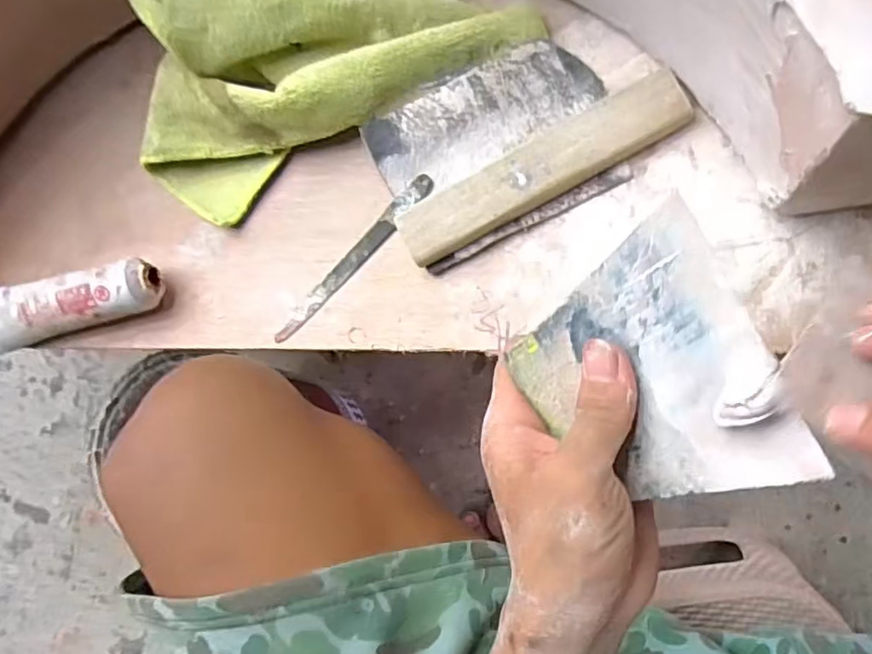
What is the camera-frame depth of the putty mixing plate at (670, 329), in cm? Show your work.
Edges: (672, 194), (832, 479)
True span parallel to the image plane ≈ 13.1 cm
Apparent span = √((832 − 672)² + (479 − 194)²) = 327 px
Focal length ≈ 600 px
Distance = focal length × true span ÷ apparent span = 600 × 13.1 ÷ 327 = 24.0 cm
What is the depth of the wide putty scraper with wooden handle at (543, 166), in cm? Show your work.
Edges: (397, 230), (678, 80)
True span parallel to the image plane ≈ 20.8 cm
Apparent span = √((678 − 397)² + (230 − 80)²) = 319 px
Distance = focal length × true span ÷ apparent span = 600 × 20.8 ÷ 319 = 39.1 cm
